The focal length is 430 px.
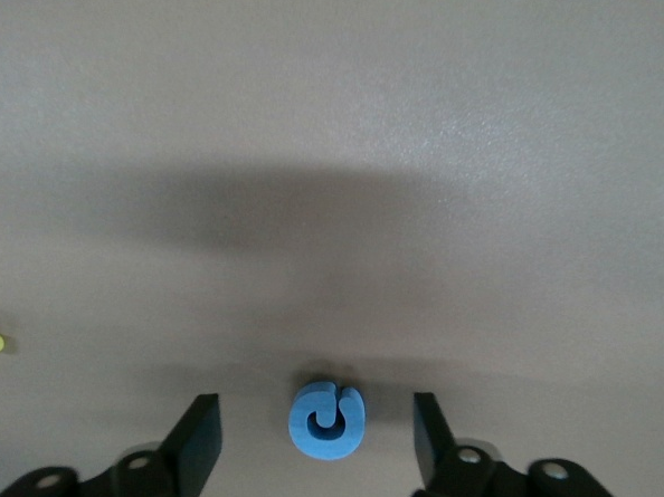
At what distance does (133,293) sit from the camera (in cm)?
17.9

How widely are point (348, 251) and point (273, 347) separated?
51 mm

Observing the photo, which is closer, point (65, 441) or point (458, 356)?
point (458, 356)

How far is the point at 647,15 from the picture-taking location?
0.15 metres

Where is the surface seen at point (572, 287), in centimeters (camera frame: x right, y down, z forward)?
(9.3, 1.5, 16.4)

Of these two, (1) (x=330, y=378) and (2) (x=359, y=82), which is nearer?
(2) (x=359, y=82)

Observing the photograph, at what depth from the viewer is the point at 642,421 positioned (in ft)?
0.56

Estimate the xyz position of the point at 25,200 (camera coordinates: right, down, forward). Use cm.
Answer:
(-12.4, -1.9, 17.6)

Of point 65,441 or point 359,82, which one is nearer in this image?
point 359,82

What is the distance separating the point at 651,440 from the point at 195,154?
0.22 metres

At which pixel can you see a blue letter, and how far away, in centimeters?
(325, 420), 17.5 centimeters

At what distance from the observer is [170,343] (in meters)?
0.18

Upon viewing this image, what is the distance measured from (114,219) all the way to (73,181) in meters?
0.02

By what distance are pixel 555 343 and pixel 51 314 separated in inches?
8.17

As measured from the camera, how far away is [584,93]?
15.2 cm

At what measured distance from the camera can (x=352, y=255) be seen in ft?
0.56

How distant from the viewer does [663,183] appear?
0.15 metres

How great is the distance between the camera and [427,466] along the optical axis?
125 millimetres
